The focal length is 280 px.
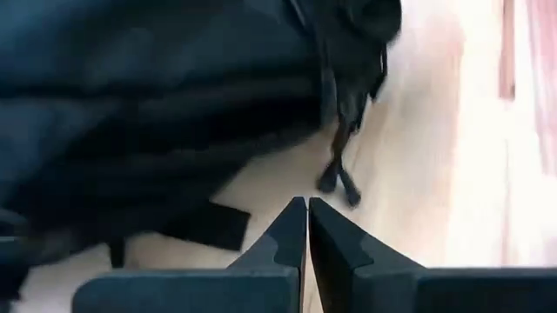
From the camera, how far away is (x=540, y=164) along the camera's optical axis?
0.228 meters

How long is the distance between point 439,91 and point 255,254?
25.5 centimetres

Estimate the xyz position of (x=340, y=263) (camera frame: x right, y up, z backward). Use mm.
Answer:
(14, -24, -65)

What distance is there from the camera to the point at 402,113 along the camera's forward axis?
9.45 inches

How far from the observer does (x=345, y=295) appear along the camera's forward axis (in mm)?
63

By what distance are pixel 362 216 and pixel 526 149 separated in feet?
0.521

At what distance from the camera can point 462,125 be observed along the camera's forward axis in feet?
0.784

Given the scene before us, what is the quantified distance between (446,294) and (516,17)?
15.35 inches

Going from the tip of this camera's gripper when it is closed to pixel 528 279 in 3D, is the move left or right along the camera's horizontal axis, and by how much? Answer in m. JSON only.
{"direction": "right", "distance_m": 0.021}

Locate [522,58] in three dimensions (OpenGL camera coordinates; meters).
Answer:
(0.239, 0.099, -0.275)

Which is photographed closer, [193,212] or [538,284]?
[538,284]

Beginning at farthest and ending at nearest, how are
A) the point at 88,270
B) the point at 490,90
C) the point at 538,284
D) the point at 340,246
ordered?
the point at 490,90 > the point at 88,270 > the point at 340,246 > the point at 538,284

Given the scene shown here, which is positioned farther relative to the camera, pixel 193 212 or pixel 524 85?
pixel 524 85

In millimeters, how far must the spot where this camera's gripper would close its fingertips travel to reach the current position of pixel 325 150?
115

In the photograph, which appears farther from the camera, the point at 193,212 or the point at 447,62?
the point at 447,62

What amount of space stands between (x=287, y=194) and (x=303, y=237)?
0.132 m

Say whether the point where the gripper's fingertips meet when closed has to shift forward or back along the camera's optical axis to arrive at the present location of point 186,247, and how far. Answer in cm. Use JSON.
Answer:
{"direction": "forward", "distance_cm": 7.6}

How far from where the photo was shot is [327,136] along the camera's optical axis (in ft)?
0.733

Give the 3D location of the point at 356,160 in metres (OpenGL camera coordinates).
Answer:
(0.059, -0.001, -0.220)

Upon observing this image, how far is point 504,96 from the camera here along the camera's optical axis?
25.5 centimetres

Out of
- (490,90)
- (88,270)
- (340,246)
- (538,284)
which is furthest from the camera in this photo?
(490,90)

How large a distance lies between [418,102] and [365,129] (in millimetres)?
59

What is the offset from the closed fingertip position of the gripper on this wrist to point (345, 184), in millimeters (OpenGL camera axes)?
(37, 0, -96)

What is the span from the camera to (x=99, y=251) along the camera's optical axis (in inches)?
7.15

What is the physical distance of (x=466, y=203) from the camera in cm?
21.1

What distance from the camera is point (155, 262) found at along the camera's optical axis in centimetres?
18.1

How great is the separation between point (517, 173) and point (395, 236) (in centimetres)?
12.0
